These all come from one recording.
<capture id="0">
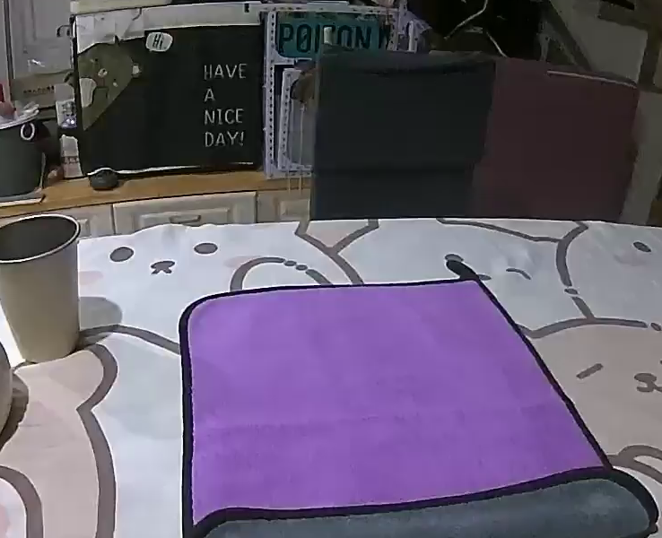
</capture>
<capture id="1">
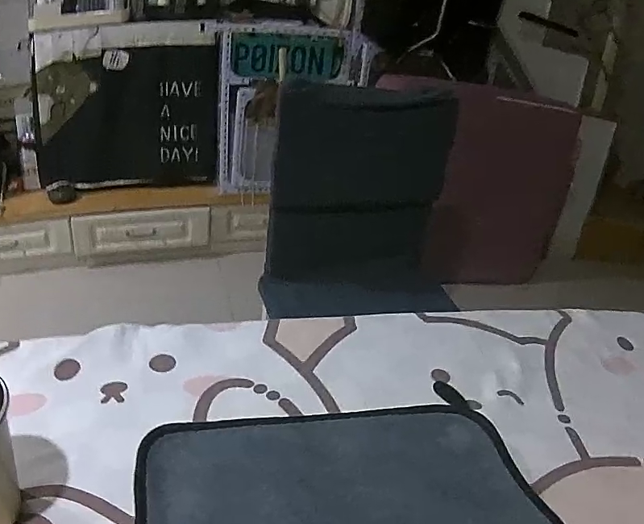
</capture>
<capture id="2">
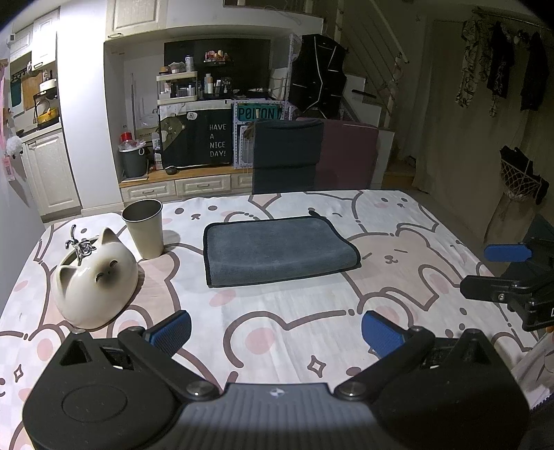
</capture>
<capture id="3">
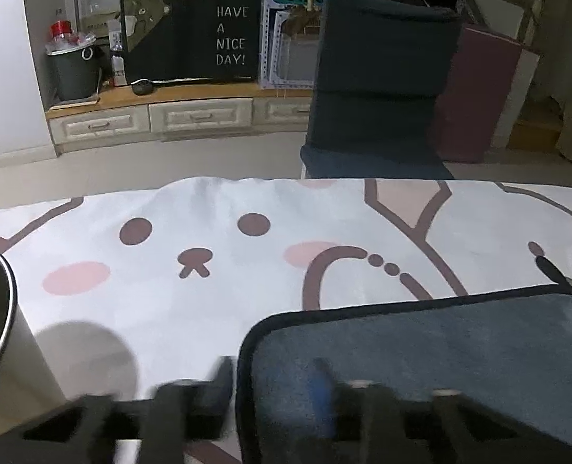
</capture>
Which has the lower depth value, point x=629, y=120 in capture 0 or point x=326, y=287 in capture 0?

Point x=326, y=287 in capture 0.

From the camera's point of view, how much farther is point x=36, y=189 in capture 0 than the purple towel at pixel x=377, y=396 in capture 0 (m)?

1.68 m.

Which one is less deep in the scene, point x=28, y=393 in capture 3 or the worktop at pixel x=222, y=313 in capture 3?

Point x=28, y=393 in capture 3.

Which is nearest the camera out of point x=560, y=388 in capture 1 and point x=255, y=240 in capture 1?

Point x=560, y=388 in capture 1.

